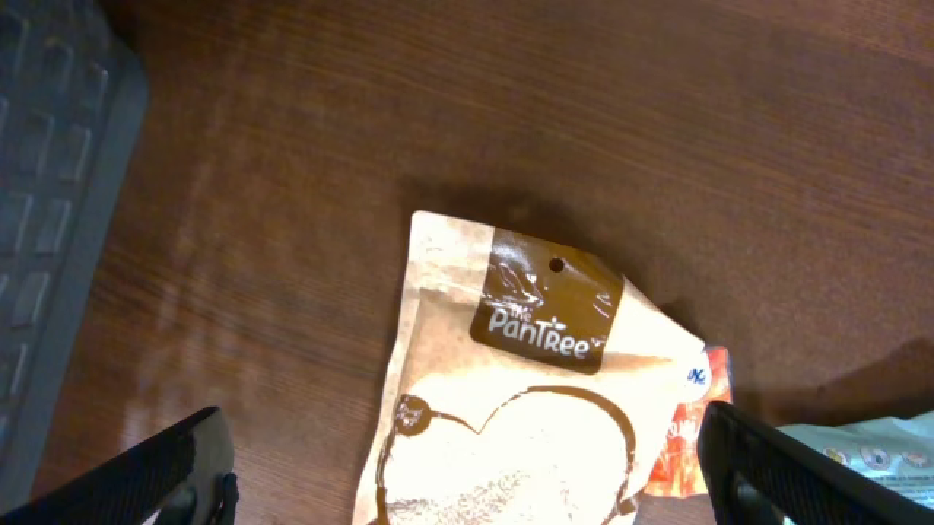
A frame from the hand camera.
How far sideways must you move the gripper to be aligned with the beige snack pouch at (x=540, y=362) (cm)?
=> 3.8 to the right
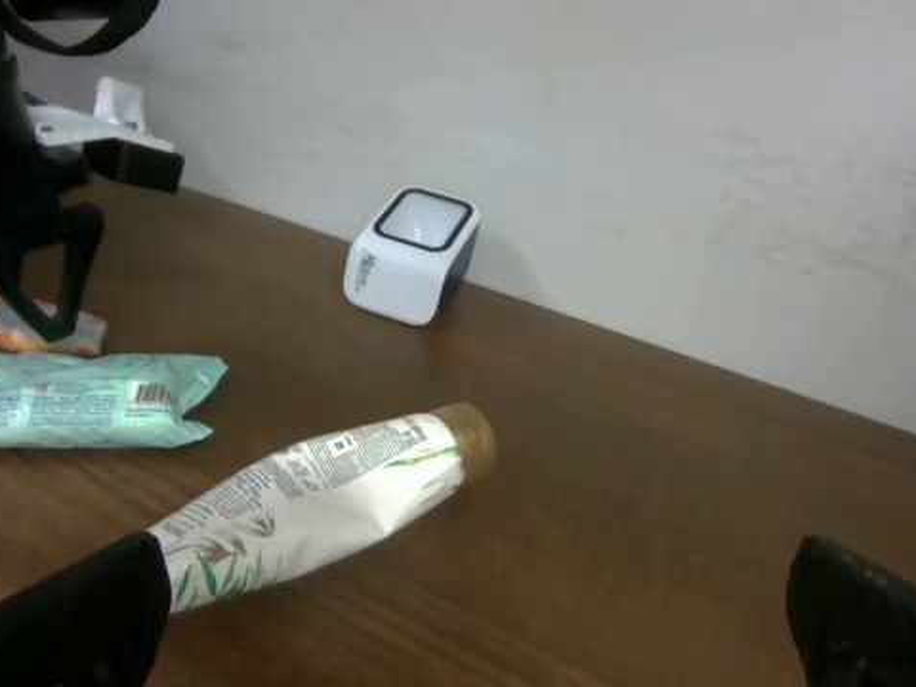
How far sideways must you move the gripper to be aligned with the tube at (x=336, y=489) (cm)?
=> 6.6 to the left
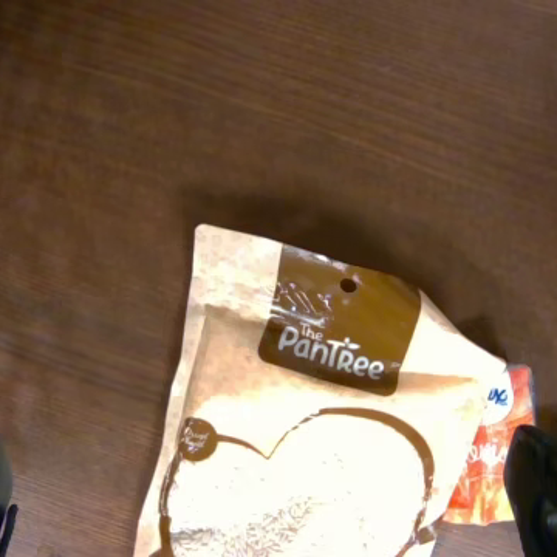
How far sideways must you move the gripper to be aligned with the PanTree bag at (x=330, y=387) (cm)?
=> 3.4 to the right
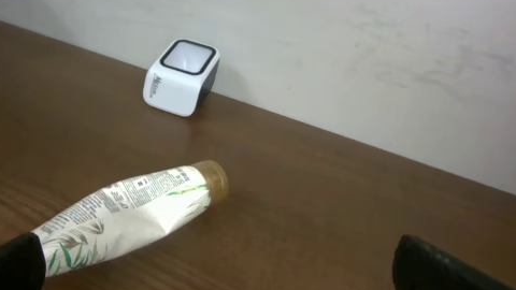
How far sideways must you move the gripper to be aligned with the tube at (x=144, y=206) (cm)?
=> 6.2 to the left
